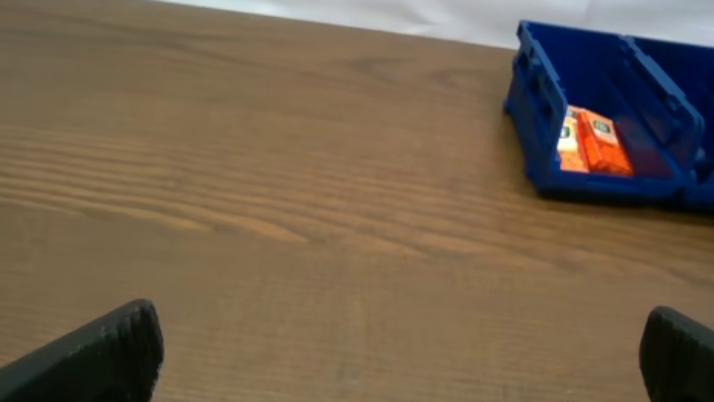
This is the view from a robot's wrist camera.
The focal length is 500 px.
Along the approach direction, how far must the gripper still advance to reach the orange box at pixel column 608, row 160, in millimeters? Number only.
283
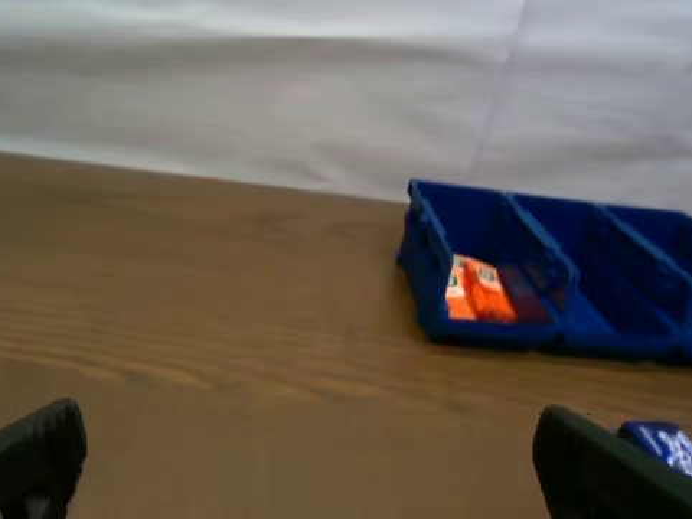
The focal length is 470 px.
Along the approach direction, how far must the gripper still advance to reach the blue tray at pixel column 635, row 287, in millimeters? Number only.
303
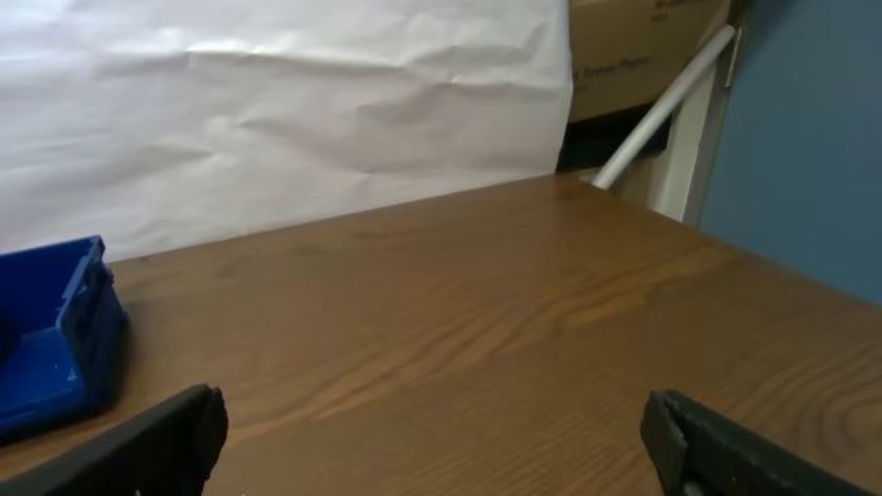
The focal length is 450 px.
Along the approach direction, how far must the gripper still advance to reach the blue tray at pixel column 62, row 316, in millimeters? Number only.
164
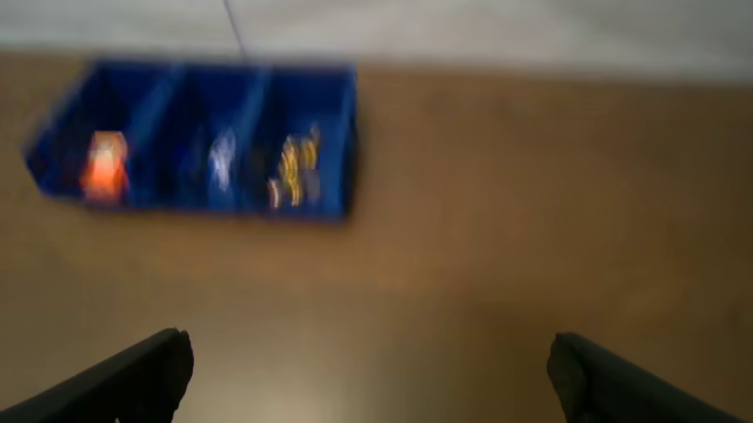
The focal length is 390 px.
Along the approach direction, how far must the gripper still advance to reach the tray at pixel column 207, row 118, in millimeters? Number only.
389
